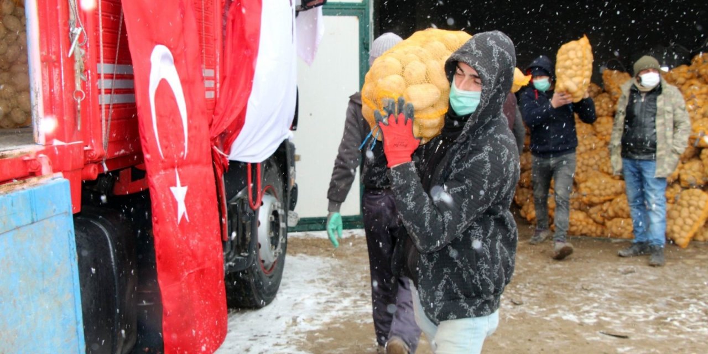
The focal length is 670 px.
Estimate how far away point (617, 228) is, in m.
7.637
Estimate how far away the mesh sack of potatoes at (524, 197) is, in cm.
864.1
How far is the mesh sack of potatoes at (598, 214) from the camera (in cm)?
781.6
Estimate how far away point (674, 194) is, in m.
7.461
